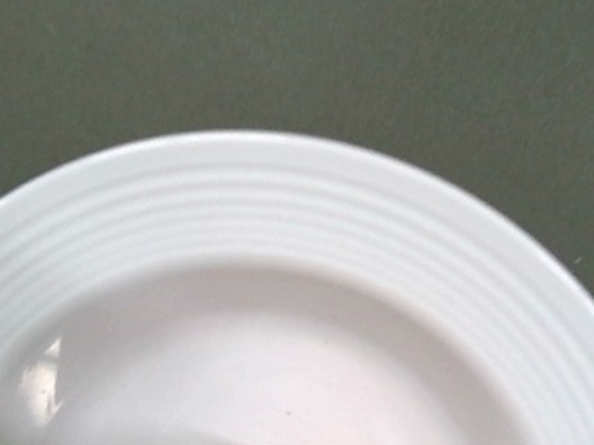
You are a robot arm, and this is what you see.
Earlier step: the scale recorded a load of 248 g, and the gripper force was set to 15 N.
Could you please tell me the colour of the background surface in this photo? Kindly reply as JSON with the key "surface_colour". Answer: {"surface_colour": "dark grey-green"}
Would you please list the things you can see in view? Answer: A white dish
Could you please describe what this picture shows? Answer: The picture shows part of a round white dish with concentric ridges around its rim, against a plain dark grey-green surface.
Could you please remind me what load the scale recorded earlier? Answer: 248 g
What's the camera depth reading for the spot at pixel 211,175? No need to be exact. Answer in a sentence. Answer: It's 17 cm away.
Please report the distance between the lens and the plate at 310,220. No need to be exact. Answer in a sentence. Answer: It's 17 cm away.
